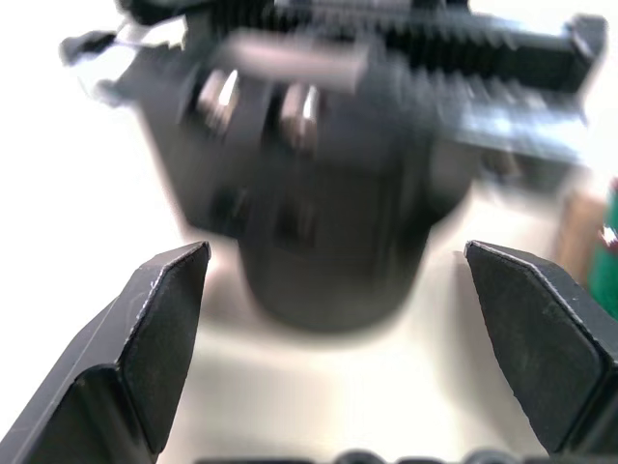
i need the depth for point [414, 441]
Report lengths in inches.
3.2 inches
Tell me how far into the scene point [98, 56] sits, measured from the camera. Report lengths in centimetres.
6.4 centimetres
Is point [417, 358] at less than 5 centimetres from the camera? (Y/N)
N
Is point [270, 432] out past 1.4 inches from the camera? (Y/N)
Y
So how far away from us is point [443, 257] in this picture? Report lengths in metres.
0.109 metres
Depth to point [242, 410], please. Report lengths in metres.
0.084 metres
